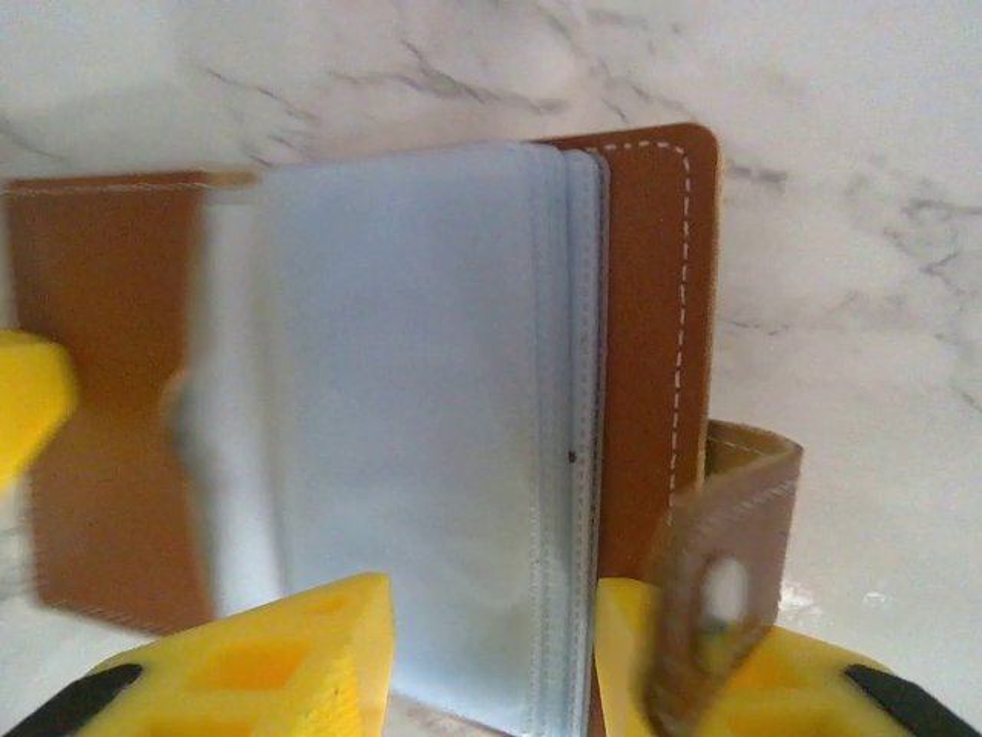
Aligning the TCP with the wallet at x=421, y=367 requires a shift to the left.
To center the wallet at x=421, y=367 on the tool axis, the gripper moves 12 mm left and 31 mm up.
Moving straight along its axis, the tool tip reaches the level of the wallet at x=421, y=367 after 21 mm.
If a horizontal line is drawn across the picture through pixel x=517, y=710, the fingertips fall above it.
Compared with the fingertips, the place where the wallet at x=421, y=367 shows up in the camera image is higher.
